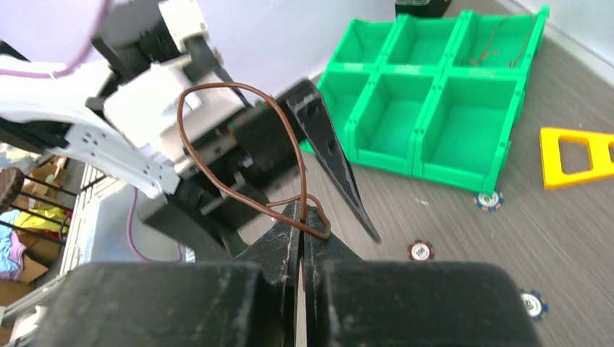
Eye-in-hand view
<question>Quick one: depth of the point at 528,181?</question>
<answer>The point at 528,181 sits about 18.3 inches away.</answer>
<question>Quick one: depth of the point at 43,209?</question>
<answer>The point at 43,209 sits about 85.9 inches away.</answer>
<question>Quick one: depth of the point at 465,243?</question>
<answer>The point at 465,243 sits about 18.3 inches away.</answer>
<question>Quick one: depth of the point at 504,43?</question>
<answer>The point at 504,43 sits about 23.1 inches away.</answer>
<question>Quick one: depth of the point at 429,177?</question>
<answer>The point at 429,177 sits about 19.7 inches away.</answer>
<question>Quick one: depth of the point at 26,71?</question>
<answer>The point at 26,71 sits about 13.2 inches away.</answer>
